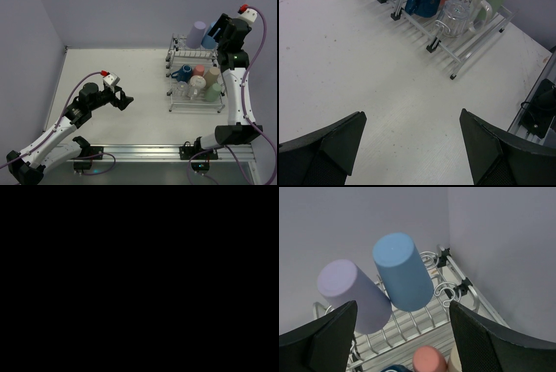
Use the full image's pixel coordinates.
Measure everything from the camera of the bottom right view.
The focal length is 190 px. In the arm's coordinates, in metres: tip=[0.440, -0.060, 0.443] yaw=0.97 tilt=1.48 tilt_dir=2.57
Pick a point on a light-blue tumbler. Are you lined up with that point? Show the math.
Light-blue tumbler: pixel (403, 278)
Going straight down, the gripper lands at: (437, 364)
Gap right in the picture ≈ -0.021 m
Gap up in the picture ≈ 0.082 m
Picture right, in the arm's axes = (cos(yaw), sin(yaw)) = (cos(0.97), sin(0.97)) = (0.565, 0.825)
Picture up, in the arm's axes = (-sin(yaw), cos(yaw)) = (-0.825, 0.565)
Move = gap right × picture right + gap up × picture up = -0.021 × (0.565, 0.825) + 0.082 × (-0.825, 0.565) = (-0.080, 0.029) m
Goal = tip + move = (0.440, -0.060) + (-0.080, 0.029) = (0.360, -0.031) m
Length of the move = √((-0.080)² + 0.029²) = 0.085 m
Lined up (within 0.02 m)? 0.085 ≥ 0.02, so no
